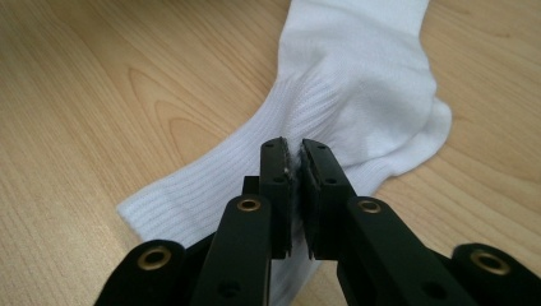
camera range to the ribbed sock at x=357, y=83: 118 millimetres
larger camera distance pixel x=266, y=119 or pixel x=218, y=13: pixel x=218, y=13
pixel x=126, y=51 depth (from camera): 169 millimetres
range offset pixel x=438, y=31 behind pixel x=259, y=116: 62 millimetres
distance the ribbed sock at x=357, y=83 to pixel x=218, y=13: 123 millimetres
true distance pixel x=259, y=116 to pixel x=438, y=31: 157 millimetres
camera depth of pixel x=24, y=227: 118 millimetres
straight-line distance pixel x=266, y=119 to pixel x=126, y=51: 104 millimetres
